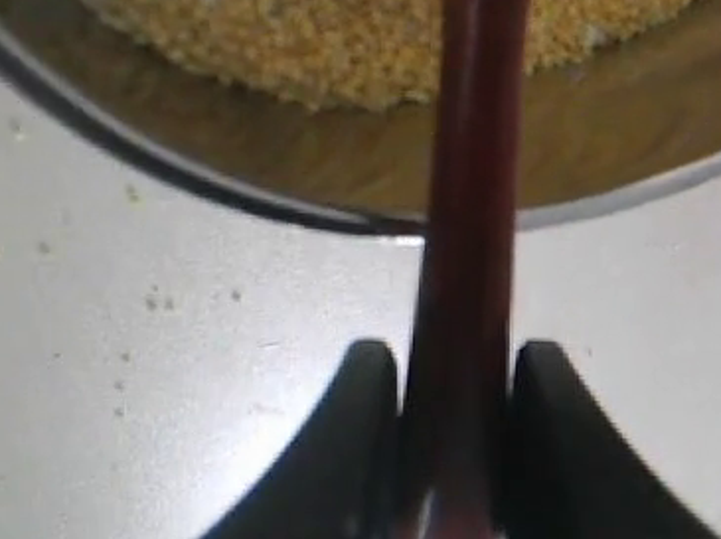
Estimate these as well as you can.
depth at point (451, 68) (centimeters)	10
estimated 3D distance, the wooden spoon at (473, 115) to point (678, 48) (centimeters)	5
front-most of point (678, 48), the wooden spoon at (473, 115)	wooden spoon at (473, 115)
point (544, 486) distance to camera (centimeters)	9
